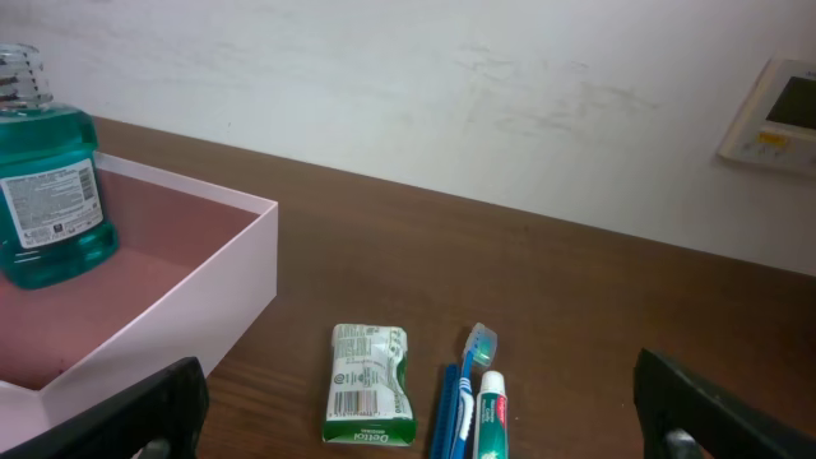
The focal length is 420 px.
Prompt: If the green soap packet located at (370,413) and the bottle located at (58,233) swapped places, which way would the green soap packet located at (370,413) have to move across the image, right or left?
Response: Left.

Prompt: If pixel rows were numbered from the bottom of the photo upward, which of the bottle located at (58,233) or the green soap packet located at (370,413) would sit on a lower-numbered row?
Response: The green soap packet.

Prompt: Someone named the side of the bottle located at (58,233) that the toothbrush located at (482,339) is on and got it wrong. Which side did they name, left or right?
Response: Left.

